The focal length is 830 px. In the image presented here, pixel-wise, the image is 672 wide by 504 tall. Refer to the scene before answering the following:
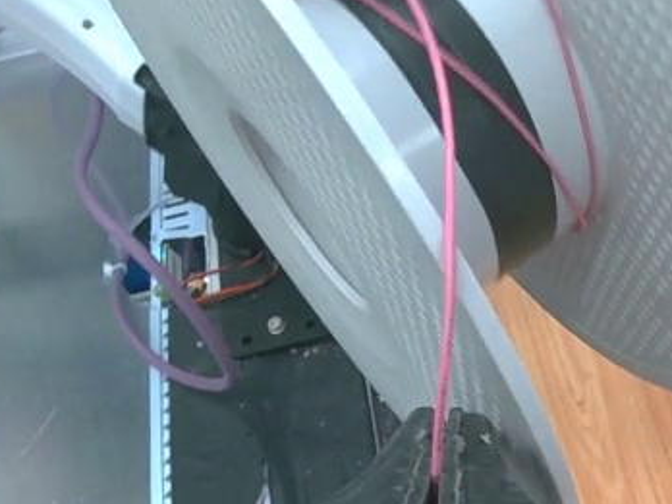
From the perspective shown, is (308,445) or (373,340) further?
(308,445)

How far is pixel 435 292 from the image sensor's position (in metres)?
0.12

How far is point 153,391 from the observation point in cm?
51.8

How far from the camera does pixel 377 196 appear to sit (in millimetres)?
124

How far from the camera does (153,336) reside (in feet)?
1.78

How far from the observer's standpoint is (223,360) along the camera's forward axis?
0.51m

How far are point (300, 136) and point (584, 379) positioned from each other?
1.161 ft

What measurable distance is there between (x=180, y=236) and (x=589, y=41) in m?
0.46

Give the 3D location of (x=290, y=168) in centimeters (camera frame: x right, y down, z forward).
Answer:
(-0.8, -1.7, 17.5)

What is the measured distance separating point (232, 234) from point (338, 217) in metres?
0.39

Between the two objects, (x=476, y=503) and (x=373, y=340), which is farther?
(x=373, y=340)

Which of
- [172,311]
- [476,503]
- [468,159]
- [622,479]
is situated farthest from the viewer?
[172,311]

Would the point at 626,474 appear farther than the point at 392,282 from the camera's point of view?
Yes

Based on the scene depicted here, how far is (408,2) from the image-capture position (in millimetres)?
171

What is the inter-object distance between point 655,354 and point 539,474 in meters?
0.09

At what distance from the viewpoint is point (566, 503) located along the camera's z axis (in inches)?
5.07

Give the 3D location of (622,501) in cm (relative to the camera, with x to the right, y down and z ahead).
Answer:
(14.8, 12.9, 40.4)

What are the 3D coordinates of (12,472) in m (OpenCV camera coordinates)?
(-0.185, 0.129, 0.508)

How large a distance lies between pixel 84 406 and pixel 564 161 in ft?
1.37

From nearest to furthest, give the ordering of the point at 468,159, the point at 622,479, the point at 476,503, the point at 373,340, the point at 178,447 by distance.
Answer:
1. the point at 476,503
2. the point at 468,159
3. the point at 373,340
4. the point at 622,479
5. the point at 178,447

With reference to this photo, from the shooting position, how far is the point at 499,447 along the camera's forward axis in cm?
12.6

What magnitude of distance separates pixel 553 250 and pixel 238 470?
298mm

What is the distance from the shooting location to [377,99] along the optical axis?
0.16m
